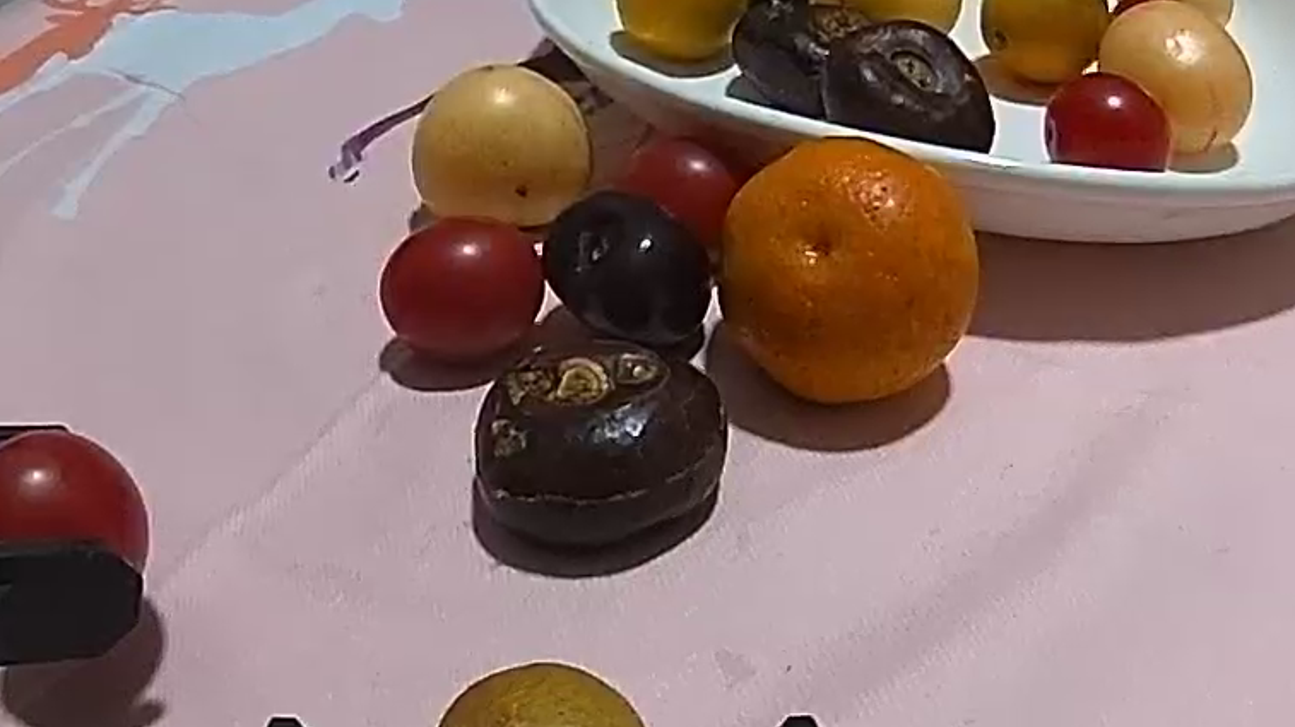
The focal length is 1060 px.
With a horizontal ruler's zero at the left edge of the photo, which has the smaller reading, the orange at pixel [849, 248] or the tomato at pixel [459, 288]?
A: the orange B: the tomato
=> B: the tomato
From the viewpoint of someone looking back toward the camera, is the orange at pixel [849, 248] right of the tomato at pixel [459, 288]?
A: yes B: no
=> B: no
